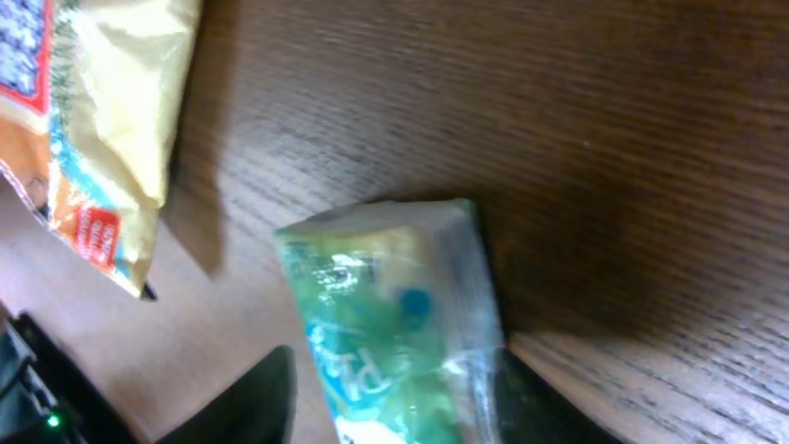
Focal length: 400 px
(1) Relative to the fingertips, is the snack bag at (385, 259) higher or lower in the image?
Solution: Higher.
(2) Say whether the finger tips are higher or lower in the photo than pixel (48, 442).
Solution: Higher.
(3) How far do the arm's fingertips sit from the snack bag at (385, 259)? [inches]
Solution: 1.2 in.
